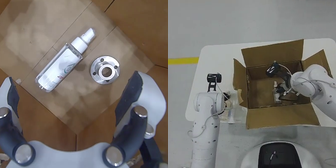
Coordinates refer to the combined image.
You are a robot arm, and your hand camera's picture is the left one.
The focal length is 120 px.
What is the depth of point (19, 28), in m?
0.23
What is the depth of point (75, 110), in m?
0.26
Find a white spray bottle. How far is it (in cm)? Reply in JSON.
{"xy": [63, 63], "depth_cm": 20.6}
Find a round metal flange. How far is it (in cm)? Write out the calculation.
Pixel: (105, 69)
Edge pixels: (93, 60), (116, 79)
Apparent span = √((116 − 93)² + (79 − 60)²) = 30 px
Actual span ≈ 5.7 cm
Depth = focal length × actual span / apparent span = 120 × 5.7 / 30 = 22.8 cm
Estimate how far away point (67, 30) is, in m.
0.23
